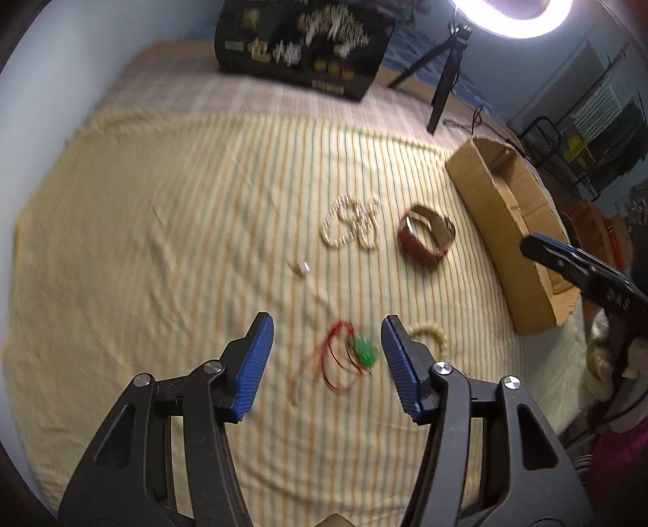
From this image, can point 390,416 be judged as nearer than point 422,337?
Yes

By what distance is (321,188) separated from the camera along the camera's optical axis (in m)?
0.233

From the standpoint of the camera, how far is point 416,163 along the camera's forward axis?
0.287m

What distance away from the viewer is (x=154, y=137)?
20.1cm

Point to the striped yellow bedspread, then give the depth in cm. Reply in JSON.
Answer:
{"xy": [170, 227], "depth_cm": 17.6}

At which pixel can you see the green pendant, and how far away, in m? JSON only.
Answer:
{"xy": [367, 351], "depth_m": 0.185}

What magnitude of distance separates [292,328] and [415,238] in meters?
0.132

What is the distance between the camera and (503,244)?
23.7 centimetres

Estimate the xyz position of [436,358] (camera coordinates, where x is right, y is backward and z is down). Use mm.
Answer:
(101, -196, 93)

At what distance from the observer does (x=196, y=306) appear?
0.534 ft

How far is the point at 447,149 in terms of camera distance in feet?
1.049

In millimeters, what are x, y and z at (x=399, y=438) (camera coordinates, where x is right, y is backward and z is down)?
(63, -162, 154)

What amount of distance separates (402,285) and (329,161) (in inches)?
5.68

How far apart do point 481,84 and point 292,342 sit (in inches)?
85.11

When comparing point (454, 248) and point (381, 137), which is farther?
point (381, 137)

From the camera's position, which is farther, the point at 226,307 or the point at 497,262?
the point at 497,262

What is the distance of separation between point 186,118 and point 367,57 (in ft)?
0.793

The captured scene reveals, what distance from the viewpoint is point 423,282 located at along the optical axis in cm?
22.2

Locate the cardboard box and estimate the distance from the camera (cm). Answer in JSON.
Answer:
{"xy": [498, 227], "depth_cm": 23.7}

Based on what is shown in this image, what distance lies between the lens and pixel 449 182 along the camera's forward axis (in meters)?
0.295
